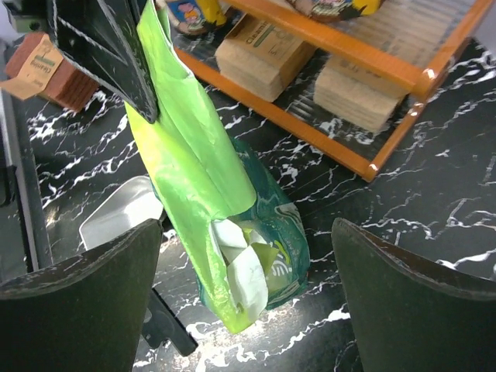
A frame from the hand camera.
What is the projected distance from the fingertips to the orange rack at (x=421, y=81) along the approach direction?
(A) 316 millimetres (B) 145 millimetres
B
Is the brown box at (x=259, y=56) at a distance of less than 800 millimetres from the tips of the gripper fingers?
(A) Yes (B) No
A
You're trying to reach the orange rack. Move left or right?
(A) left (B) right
B
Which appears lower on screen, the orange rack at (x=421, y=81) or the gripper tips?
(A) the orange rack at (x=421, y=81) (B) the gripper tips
B
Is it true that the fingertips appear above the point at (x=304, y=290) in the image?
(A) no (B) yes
B
